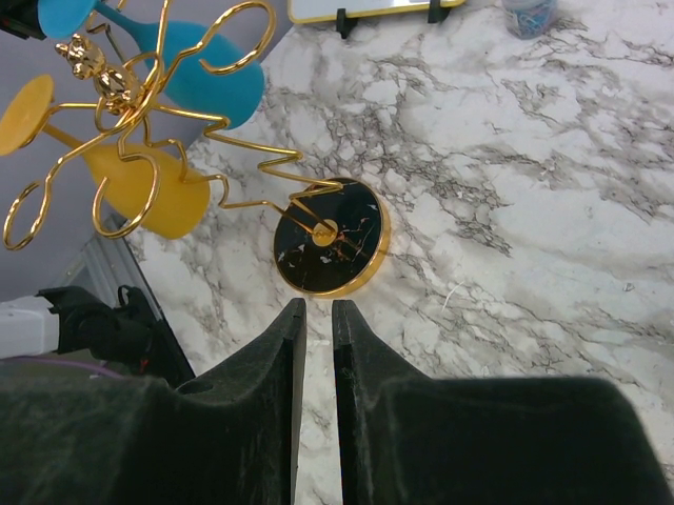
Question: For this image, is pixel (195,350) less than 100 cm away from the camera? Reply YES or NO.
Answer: YES

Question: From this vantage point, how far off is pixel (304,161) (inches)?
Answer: Around 23.1 in

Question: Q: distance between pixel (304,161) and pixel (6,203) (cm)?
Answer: Around 48.8 cm

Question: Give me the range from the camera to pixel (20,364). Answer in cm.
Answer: Around 72.1 cm

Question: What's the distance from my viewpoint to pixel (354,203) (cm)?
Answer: Around 49.7 cm

